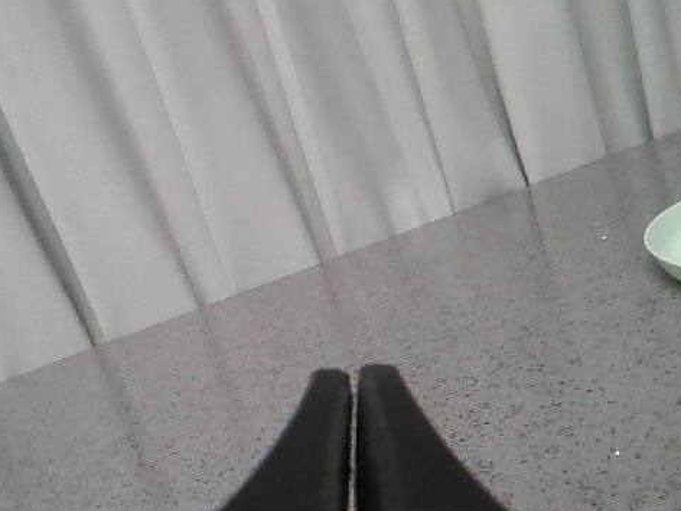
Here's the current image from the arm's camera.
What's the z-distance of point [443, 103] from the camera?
30.9 in

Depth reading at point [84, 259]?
29.9 in

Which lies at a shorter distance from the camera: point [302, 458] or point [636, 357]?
point [302, 458]

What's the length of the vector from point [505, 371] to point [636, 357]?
2.9 in

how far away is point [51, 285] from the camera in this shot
29.8 in

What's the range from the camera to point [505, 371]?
16.9 in

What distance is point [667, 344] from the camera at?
15.7 in

